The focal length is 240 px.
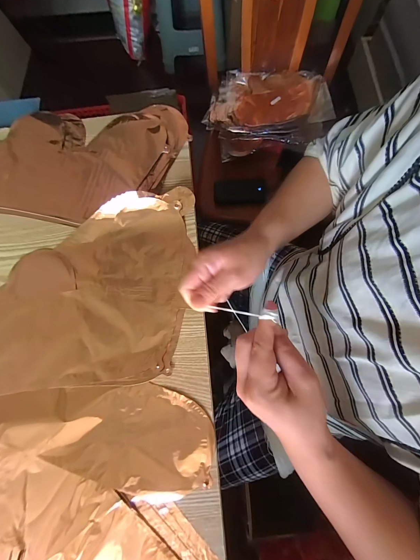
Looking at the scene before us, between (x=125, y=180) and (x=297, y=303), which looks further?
(x=125, y=180)

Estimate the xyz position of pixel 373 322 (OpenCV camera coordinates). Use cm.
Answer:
(15.9, 4.2, 22.2)

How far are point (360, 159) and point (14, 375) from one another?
508 millimetres

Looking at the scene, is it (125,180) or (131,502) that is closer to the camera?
(131,502)

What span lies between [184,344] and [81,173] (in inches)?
13.12

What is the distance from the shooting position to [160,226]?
37.0 cm

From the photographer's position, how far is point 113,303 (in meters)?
0.348

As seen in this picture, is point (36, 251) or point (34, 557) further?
point (36, 251)

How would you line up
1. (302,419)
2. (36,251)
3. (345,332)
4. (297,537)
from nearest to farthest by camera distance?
1. (302,419)
2. (345,332)
3. (36,251)
4. (297,537)

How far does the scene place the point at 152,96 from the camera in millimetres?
788

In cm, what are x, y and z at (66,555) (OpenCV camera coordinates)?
(-15.7, 30.6, 27.0)

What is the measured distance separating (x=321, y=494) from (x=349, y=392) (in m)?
0.102

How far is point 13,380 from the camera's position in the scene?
1.082 feet

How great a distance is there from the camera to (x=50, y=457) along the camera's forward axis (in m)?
0.301

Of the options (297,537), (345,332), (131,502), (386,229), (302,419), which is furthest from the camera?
(297,537)

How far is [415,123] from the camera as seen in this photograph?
0.188 meters

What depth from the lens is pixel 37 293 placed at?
0.359m

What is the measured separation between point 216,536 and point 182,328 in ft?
0.772

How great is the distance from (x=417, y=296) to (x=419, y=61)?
1.916m

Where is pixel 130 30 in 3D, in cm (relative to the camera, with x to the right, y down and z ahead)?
(-49.5, -159.2, 158.2)

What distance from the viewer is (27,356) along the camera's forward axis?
33.7 centimetres

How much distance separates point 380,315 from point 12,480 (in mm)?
456

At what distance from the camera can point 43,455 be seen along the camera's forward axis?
0.989 feet
